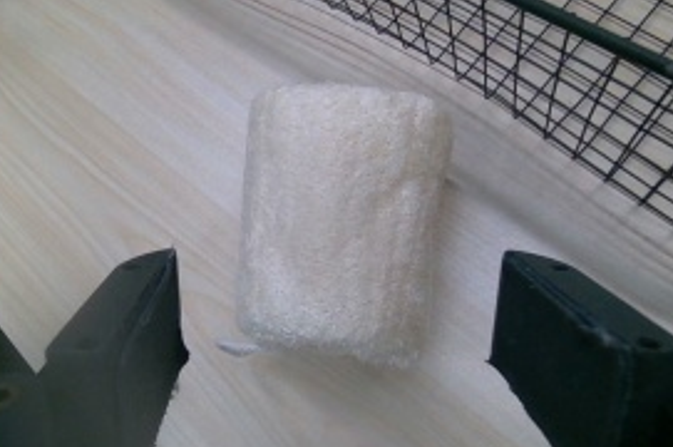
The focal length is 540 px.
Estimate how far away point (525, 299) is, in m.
0.092
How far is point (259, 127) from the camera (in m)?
0.161
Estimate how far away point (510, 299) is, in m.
0.097
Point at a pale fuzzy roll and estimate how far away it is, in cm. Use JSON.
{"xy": [346, 145], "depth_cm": 14.8}
